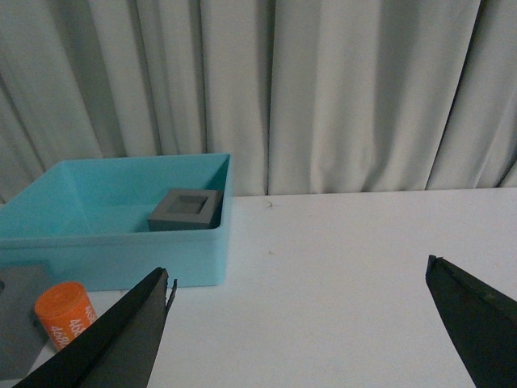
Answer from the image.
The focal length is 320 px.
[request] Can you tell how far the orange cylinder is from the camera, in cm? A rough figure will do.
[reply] 32
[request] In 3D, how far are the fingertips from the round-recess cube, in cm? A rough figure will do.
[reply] 36
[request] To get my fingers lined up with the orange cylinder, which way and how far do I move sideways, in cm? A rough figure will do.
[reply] left by 20
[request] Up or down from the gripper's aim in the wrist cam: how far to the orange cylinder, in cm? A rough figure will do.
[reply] down by 19
